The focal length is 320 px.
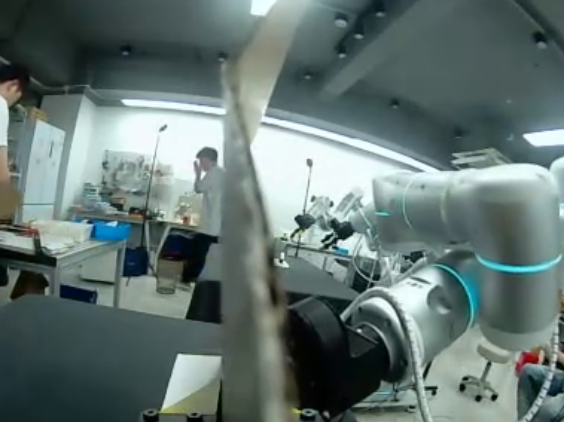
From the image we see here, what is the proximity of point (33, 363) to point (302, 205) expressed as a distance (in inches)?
177.58

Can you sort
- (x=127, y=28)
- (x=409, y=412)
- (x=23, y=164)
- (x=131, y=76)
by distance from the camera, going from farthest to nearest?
(x=131, y=76) → (x=127, y=28) → (x=23, y=164) → (x=409, y=412)

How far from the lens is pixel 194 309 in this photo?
1088mm

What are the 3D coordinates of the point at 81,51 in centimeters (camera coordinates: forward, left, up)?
(348.0, 271.6, 254.9)

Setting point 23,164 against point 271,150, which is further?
point 271,150

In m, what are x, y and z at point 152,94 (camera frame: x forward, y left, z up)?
(3.949, 1.715, 1.726)

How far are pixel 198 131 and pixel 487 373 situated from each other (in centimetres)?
463.8

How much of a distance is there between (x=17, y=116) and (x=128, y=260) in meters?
2.347

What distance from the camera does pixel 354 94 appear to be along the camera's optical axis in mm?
4499

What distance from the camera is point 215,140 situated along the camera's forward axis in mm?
4576

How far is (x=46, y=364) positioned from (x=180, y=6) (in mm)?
3669

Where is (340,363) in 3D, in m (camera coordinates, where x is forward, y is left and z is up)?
(0.240, -0.053, -0.125)

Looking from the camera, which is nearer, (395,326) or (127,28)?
(395,326)

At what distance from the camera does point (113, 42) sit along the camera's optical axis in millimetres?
3433

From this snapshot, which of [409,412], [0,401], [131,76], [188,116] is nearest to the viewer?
[0,401]

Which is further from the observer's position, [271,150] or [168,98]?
[271,150]

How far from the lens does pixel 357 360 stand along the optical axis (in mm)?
249

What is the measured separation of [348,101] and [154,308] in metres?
3.859

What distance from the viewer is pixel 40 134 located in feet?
9.139

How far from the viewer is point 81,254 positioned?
124.6 cm

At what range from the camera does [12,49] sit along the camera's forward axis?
217.6 cm

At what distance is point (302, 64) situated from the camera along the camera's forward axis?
13.263 ft

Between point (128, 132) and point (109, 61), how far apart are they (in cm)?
120.4
